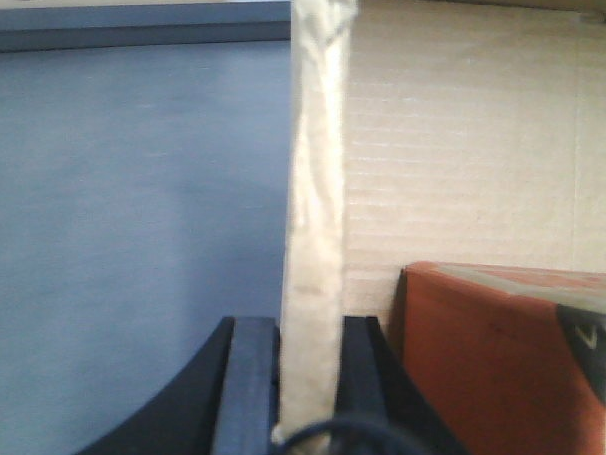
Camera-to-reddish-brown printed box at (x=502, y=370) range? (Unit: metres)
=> In camera coordinates, the reddish-brown printed box at (x=502, y=370) has a depth of 0.14 meters.
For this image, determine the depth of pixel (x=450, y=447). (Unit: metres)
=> The camera sees pixel (x=450, y=447) at a depth of 0.07 meters.
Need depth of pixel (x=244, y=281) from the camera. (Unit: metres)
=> From the viewpoint of this photo, pixel (x=244, y=281) is 0.55 meters away.
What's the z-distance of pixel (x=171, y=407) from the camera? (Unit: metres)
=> From the viewpoint of this photo, pixel (x=171, y=407) is 0.08 meters away.
